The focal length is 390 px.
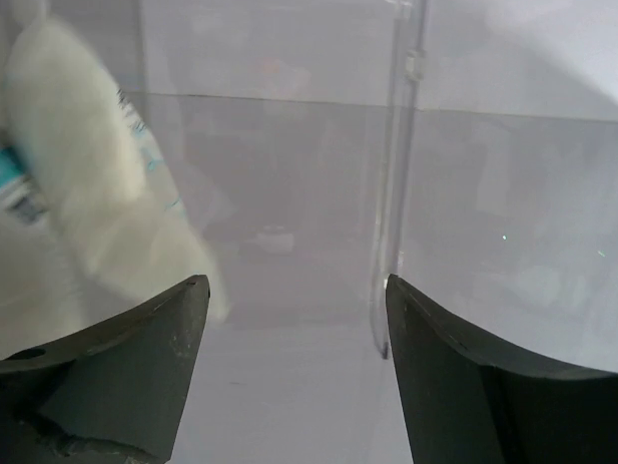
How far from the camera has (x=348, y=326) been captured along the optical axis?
36.6 cm

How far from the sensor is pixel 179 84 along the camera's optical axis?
0.932 feet

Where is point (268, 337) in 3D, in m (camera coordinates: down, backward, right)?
(0.093, -0.347, -0.035)

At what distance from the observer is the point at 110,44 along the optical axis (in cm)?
26.2

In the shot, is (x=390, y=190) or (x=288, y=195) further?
(x=390, y=190)

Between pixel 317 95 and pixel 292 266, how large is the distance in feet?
0.47

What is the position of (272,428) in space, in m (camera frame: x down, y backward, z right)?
(0.189, -0.372, -0.035)

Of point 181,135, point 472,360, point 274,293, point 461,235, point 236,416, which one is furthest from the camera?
point 461,235

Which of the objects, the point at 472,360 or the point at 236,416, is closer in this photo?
the point at 472,360

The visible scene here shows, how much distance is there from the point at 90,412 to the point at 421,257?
34.7 centimetres

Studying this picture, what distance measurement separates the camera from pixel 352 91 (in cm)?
33.1

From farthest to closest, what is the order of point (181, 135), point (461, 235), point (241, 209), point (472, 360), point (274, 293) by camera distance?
point (461, 235), point (274, 293), point (241, 209), point (181, 135), point (472, 360)

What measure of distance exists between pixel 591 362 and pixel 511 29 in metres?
0.34

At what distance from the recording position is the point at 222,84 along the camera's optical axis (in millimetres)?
293

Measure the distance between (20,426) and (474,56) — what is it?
403 millimetres

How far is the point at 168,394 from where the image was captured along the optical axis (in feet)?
0.36

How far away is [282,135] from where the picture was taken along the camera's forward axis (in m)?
0.32

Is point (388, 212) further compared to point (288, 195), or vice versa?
point (388, 212)

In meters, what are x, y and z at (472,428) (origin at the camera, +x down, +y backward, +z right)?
(0.035, -0.068, 0.029)

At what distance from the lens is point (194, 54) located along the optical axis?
0.28 metres

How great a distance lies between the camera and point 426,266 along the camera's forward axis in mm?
386

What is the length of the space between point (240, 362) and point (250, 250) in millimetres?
105

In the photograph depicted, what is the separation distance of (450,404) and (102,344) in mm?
72
